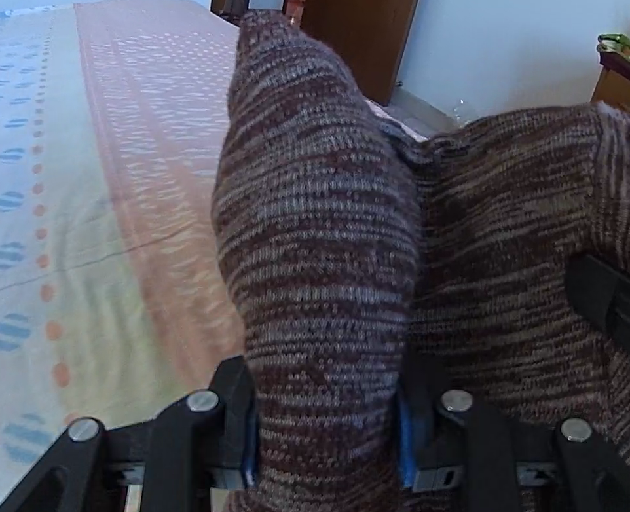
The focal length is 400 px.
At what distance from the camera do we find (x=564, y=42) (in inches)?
52.32

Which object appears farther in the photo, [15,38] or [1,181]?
[15,38]

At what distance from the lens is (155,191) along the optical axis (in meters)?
0.311

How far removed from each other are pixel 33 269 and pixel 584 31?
1.926m

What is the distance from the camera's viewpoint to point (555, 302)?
0.106 m

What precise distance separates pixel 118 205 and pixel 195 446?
26.6 centimetres

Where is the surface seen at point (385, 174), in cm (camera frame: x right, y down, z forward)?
(1.8, -2.1, 10.2)

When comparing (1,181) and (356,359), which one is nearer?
(356,359)

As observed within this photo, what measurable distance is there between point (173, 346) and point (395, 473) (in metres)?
0.161

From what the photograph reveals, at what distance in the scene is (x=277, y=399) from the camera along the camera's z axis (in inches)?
3.16

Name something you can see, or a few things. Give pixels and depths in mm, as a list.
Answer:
- bed [14,184]: 281 mm

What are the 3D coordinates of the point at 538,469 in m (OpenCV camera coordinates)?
(0.046, 0.046, 0.067)

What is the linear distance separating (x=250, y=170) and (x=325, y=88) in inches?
1.27

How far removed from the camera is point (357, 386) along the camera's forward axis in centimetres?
8.1

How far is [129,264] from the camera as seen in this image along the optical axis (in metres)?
0.248

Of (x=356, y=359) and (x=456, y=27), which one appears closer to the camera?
(x=356, y=359)

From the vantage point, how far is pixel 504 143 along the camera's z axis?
0.126 meters

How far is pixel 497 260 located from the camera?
0.119 metres
